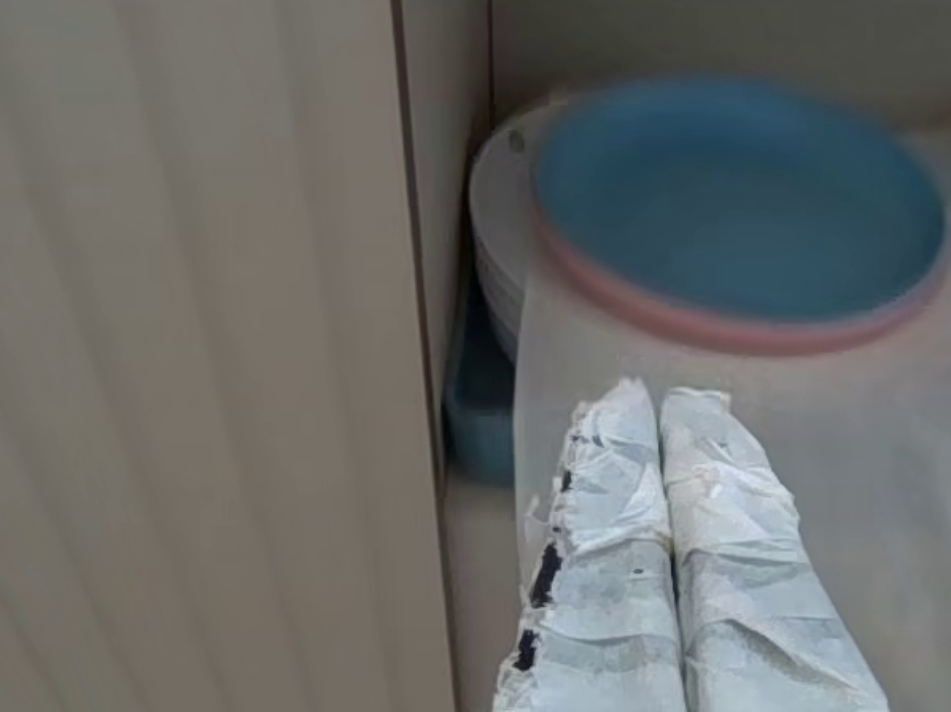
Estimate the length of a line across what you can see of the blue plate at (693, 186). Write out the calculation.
Actual span ≈ 18.9 cm
Edges: (546, 141), (937, 262)
Span in the image = √((937 − 546)² + (262 − 141)²) = 409 px
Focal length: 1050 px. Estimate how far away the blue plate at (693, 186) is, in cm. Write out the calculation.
Depth = focal length × actual span ÷ span in the image = 1050 × 18.9 ÷ 409 = 48.5 cm
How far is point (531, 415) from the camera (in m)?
0.424
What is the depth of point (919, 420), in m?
0.430
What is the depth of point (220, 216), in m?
0.322
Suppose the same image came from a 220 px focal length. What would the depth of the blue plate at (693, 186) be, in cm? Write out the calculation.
Depth = focal length × actual span ÷ span in the image = 220 × 18.9 ÷ 409 = 10.2 cm
